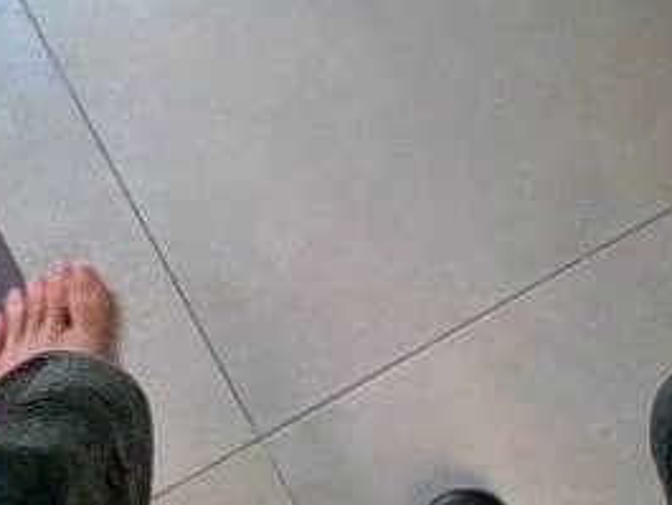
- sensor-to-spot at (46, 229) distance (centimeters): 69
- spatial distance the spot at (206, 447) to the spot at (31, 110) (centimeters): 26
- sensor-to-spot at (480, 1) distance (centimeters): 69
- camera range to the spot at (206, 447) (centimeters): 65
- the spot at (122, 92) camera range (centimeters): 70
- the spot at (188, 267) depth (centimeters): 67
